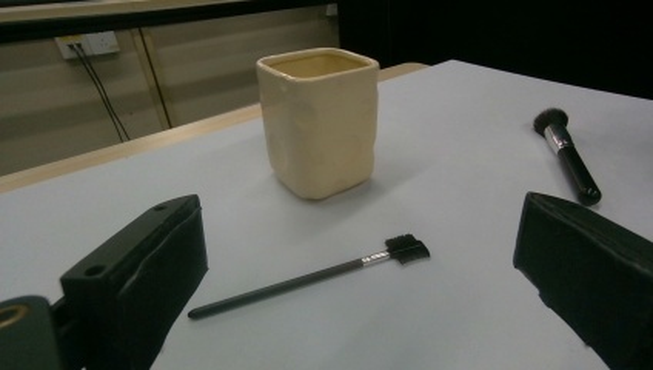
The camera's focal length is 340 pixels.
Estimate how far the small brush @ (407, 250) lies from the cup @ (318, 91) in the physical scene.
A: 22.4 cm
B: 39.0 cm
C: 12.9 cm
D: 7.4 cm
C
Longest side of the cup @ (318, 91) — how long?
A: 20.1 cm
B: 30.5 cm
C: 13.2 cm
C
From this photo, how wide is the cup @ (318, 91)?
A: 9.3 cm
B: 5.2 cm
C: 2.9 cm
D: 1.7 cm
A
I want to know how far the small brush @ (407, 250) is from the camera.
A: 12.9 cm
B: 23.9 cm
B
